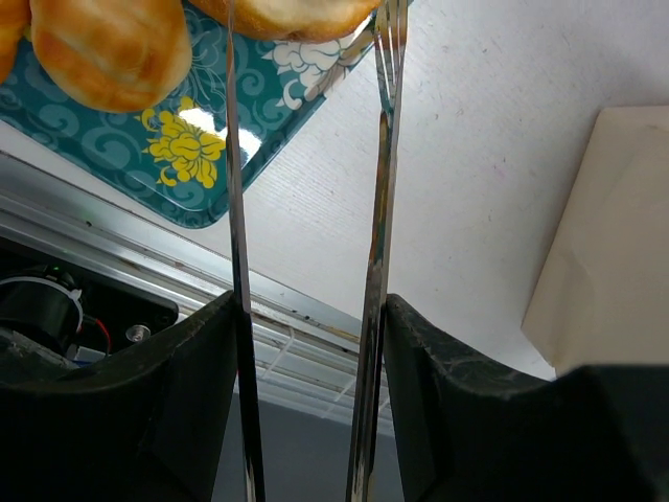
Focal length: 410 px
Out of the spot at <46, 320> and the spot at <636, 23>, closest to the camera is the spot at <46, 320>.
Out of the spot at <303, 398> and the spot at <358, 154>, closest to the camera is the spot at <358, 154>.
The distance from the spot at <358, 154> to the spot at <96, 176> is 18.8 centimeters.
The depth of the spot at <644, 343> is 31.3 centimeters.
The distance of the spot at <303, 398> from the spot at <46, 320> is about 27.8 centimeters.
The range from the camera to the spot at <649, 186> is 30.5 centimeters.
Seen from the camera, the spot at <96, 176> lies at a depth of 27.9 centimeters.
